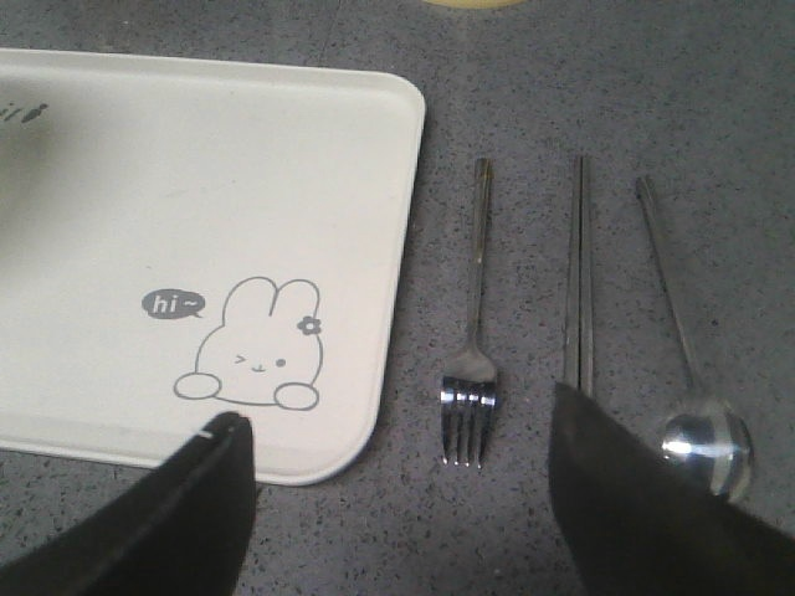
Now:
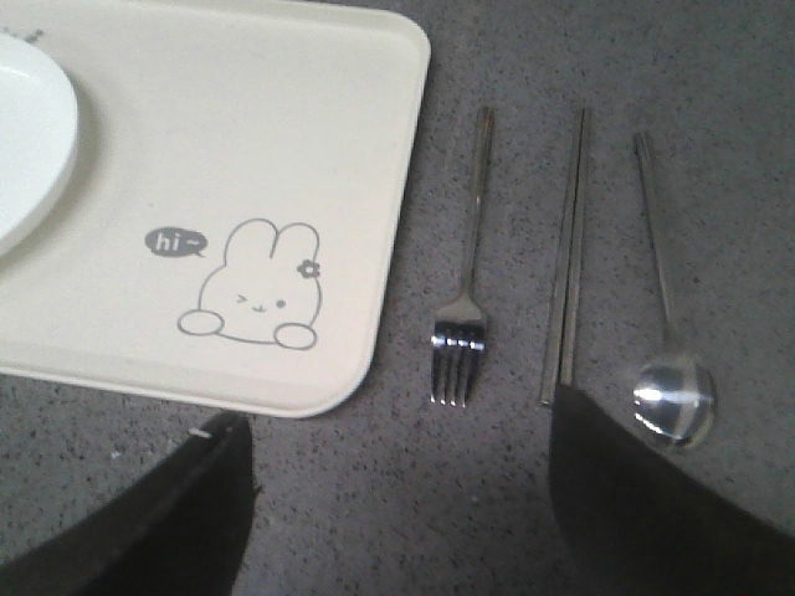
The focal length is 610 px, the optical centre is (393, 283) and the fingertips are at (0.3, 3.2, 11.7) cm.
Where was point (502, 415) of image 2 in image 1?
[521, 475]
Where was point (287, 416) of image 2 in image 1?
[289, 483]
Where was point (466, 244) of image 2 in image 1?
[471, 293]
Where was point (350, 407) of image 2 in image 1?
[357, 472]
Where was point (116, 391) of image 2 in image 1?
[108, 462]
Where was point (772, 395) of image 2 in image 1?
out of view
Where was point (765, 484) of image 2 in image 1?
out of view
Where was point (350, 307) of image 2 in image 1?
[354, 363]
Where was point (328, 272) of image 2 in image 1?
[329, 328]
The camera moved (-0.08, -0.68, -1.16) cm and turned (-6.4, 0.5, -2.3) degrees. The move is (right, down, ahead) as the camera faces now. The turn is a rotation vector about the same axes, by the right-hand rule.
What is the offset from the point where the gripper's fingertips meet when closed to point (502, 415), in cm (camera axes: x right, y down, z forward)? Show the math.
Match in image 1: (521, 475)
Lens distortion: small
Corrected for the turn = (521, 475) rotated by (6.4, -0.5, 2.3) degrees = (506, 407)
Parallax in y = 407 − 415 = -8 px, too small to triangulate
Depth ≈ 27.9 cm
Right of the camera = (x − centre x) × depth / focal length = (502 − 393) × 27.9 / 610 = 5.0 cm
Down from the camera = (y − centre y) × depth / focal length = (415 − 283) × 27.9 / 610 = 6.0 cm
Offset = (right, down, depth) − fingertips = (5.0, 6.0, 27.9) − (0.3, 3.2, 11.7) = (4.7, 2.8, 16.2) cm
Between the fingers? no
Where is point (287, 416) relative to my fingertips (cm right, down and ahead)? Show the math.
Match in image 1: (289, 483)
Lens distortion: small
Corrected for the turn = (289, 483) rotated by (6.4, -0.5, 2.3) degrees = (280, 406)
Parallax in y = 406 − 416 = -10 px
Pixels from centre = 406 − 283 = 123 px
Depth = (focal length × move down − pixels from centre × move ahead) / parallax = (610 × (-0.68) − 123 × (-1.16)) / (-10) = (-414.8 − (-142.68)) / (-10) = -272.12 / (-10) = 27.2 cm
Right of the camera = (x − centre x) × depth / focal length = (287 − 393) × 27.2 / 610 = -4.7 cm
Down from the camera = (y − centre y) × depth / focal length = (416 − 283) × 27.2 / 610 = 5.9 cm
Offset = (right, down, depth) − fingertips = (-4.7, 5.9, 27.2) − (0.3, 3.2, 11.7) = (-5.0, 2.7, 15.5) cm
Between the fingers? no
